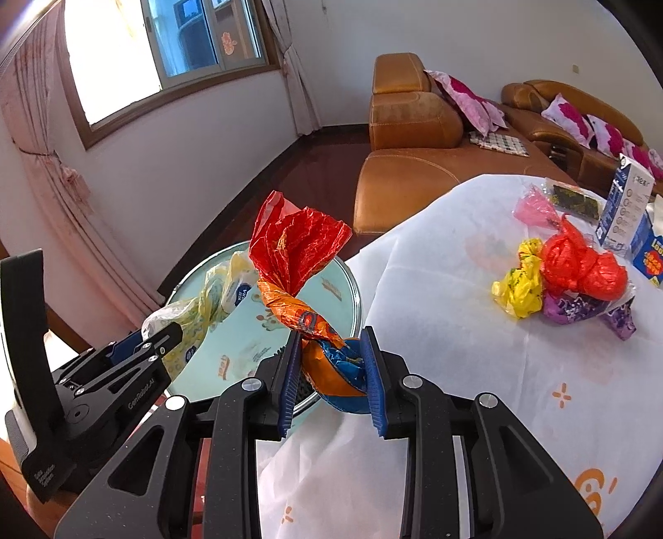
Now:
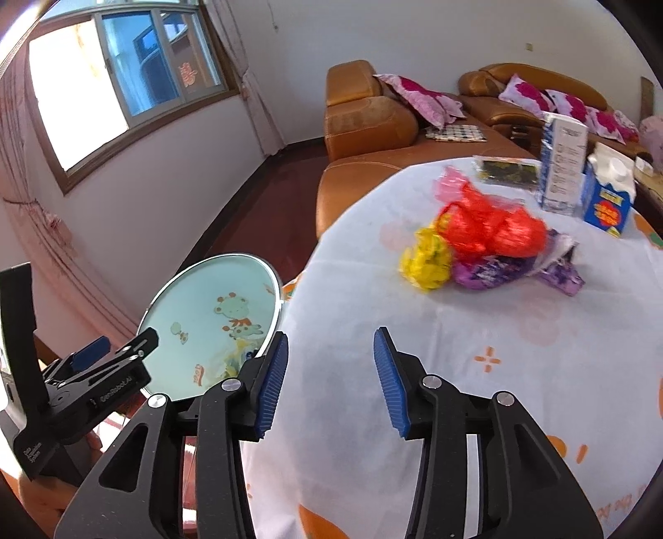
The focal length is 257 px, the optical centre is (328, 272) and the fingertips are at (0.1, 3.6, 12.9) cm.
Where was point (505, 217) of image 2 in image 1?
[597, 259]
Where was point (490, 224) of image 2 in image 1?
[585, 263]
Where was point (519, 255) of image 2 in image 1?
[602, 298]
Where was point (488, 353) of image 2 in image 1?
[562, 389]
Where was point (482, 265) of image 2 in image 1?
[565, 300]
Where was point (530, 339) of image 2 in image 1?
[591, 378]
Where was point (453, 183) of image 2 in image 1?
[538, 206]
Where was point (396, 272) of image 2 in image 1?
[486, 292]
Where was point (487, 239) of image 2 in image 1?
[580, 277]
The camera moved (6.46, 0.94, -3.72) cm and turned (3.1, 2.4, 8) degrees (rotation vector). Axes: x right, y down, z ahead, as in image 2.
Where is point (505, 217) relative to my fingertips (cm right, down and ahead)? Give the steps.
Same point in image 1: (597, 259)
Lens distortion: too large to triangulate
Depth by eye ~ 16.2 cm
Right of the camera ~ 13.9 cm
Down from the camera ~ -4.2 cm
Offset = (right, down, depth) - fingertips = (13.9, -4.2, 16.2) - (0.1, 3.6, 12.9) = (13.8, -7.8, 3.3) cm
Between the fingers? no
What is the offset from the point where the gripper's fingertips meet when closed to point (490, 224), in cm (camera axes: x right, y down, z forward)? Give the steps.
Same point in image 1: (585, 263)
Lens distortion: too large to triangulate
Depth by eye ~ 16.6 cm
Right of the camera ~ 12.5 cm
Down from the camera ~ -3.6 cm
Offset = (right, down, depth) - fingertips = (12.5, -3.6, 16.6) - (0.1, 3.6, 12.9) = (12.4, -7.2, 3.7) cm
Between the fingers? no
